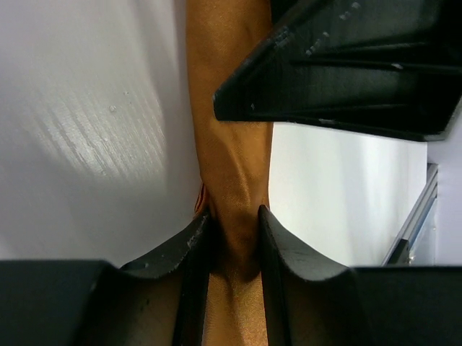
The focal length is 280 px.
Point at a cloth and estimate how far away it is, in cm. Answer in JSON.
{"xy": [224, 29], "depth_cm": 12.0}
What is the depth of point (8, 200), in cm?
9.1
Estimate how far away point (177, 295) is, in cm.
6.4
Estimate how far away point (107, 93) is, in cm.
10.8
